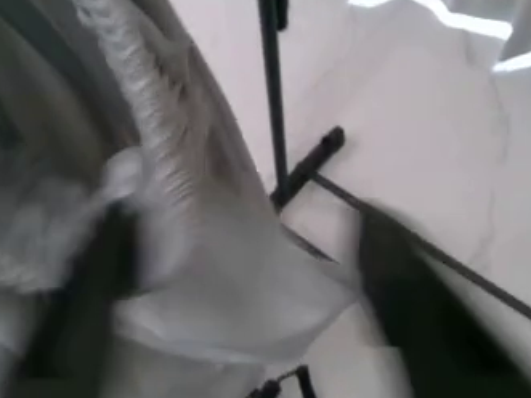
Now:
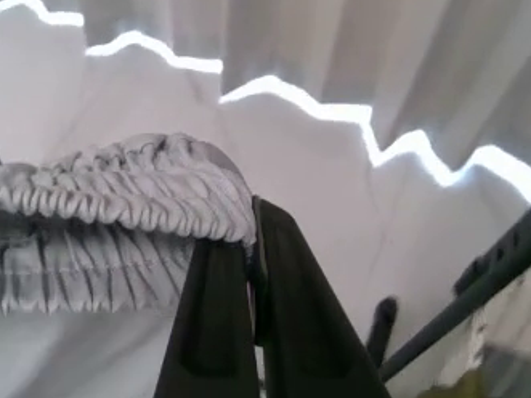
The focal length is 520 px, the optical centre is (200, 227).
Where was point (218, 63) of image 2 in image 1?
[505, 26]
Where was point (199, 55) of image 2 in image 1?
[479, 14]
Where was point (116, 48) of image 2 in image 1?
[382, 0]
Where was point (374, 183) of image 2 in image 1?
out of view
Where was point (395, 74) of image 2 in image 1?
out of view
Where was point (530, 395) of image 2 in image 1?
out of view
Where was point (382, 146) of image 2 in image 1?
out of view
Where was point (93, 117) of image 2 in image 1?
[349, 70]
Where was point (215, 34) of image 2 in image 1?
out of view
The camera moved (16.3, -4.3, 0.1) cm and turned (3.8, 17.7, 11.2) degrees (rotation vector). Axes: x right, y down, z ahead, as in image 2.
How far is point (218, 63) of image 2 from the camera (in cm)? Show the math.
Match in image 1: (505, 26)
Lens distortion: too large to triangulate
Depth ≈ 136.8 cm
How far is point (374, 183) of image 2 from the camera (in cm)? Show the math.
Match in image 1: out of view, so can't triangulate
Depth ≈ 122.5 cm
